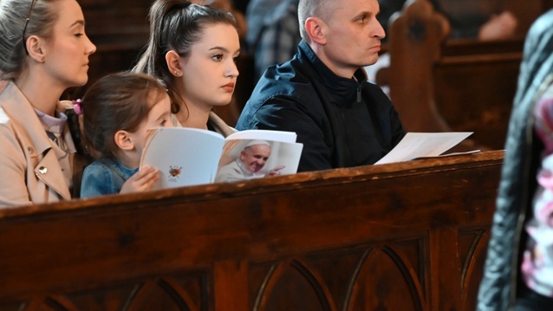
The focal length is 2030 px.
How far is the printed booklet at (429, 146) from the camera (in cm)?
548.4
